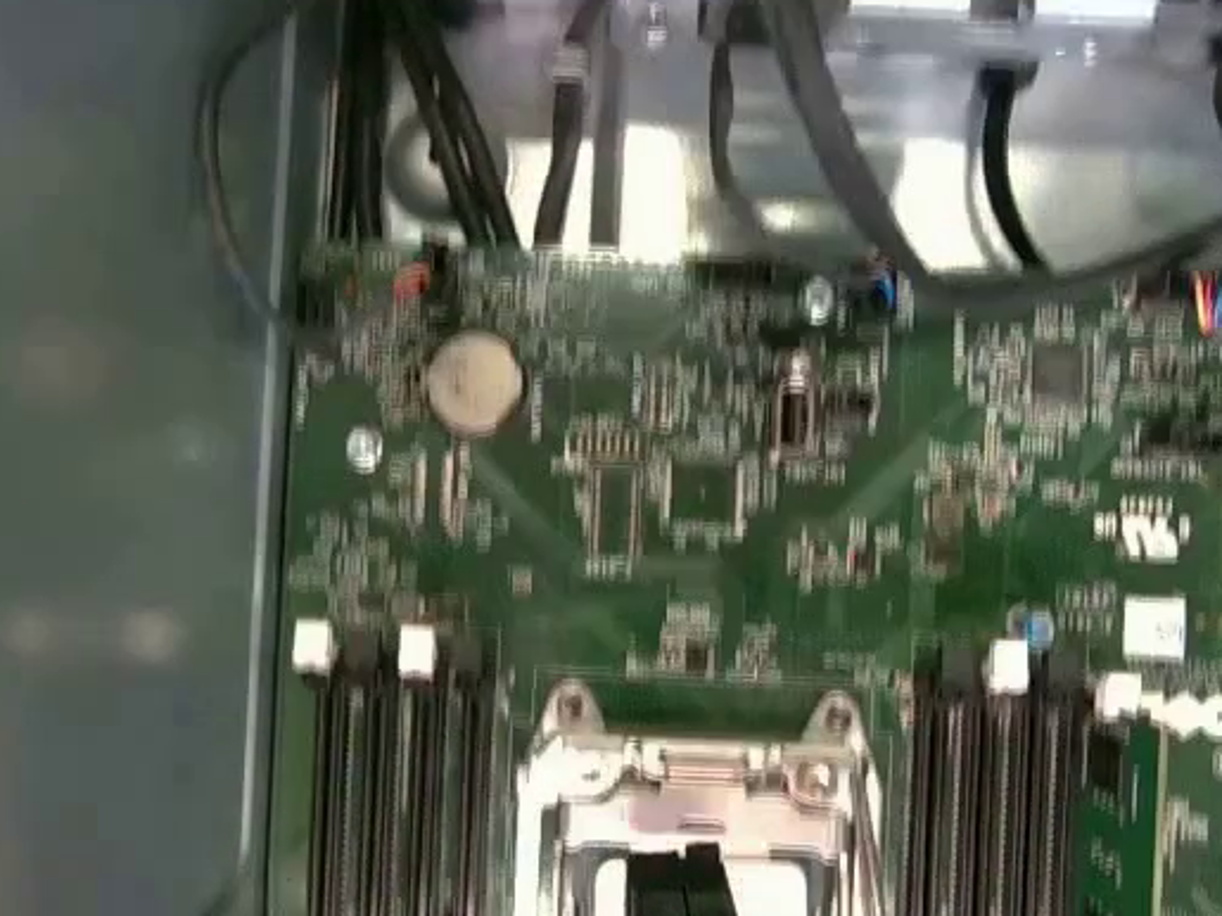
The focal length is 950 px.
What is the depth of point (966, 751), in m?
0.193
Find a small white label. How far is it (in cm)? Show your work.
Position in the image: (1154, 618)
Endpoints: (1123, 628), (1185, 628)
Apparent span = 1185 - 1123 = 62 px
Actual span ~ 1.3 cm
Distance = focal length * actual span / apparent span = 950 * 1.3 / 62 = 19.9 cm
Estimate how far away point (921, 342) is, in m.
0.199
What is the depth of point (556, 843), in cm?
19.4
